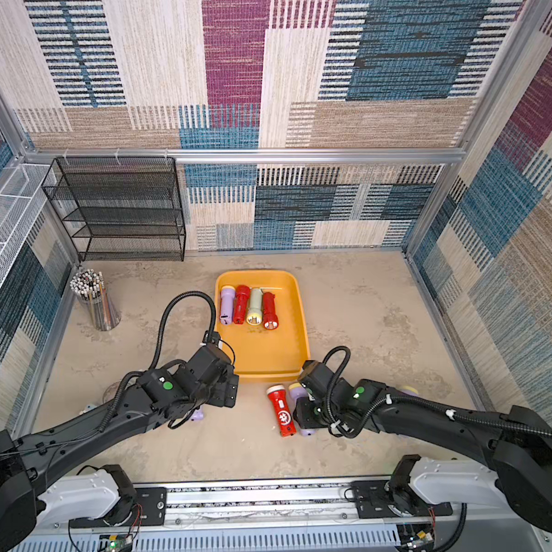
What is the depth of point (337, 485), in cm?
78.6
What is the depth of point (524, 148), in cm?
77.0
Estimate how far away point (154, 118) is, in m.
0.89
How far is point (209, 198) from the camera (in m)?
1.10
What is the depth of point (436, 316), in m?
1.11
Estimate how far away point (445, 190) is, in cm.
105.1
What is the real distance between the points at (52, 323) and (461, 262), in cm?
124.5
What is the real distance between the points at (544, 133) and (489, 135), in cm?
16.9
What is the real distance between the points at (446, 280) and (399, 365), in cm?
33.2
